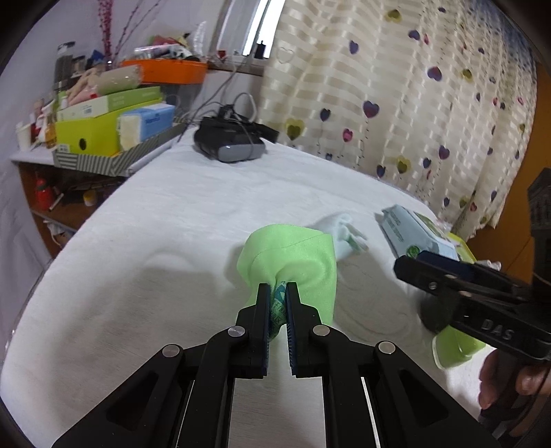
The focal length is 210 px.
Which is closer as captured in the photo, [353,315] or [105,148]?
[353,315]

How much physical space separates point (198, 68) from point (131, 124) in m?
0.366

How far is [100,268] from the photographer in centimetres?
15.1

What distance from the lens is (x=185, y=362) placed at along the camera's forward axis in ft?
0.206

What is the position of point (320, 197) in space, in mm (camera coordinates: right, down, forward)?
(80, -65, 368)

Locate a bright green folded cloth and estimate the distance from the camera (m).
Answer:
(293, 256), 0.145 m

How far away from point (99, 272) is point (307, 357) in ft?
0.642

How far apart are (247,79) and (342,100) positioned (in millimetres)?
339

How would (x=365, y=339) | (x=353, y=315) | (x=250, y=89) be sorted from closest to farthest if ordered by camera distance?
1. (x=365, y=339)
2. (x=353, y=315)
3. (x=250, y=89)

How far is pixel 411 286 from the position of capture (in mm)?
252

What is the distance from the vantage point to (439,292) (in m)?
0.105

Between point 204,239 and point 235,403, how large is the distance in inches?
6.46

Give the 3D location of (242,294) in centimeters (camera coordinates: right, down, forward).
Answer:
(-2.9, 5.4, 18.5)

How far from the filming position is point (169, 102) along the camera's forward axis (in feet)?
1.698

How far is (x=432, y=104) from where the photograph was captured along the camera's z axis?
1.701ft

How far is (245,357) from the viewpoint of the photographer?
0.068 m

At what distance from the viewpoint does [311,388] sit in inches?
5.17

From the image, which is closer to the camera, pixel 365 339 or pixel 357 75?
pixel 365 339

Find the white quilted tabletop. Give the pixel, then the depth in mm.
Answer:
(172, 241), 206 mm
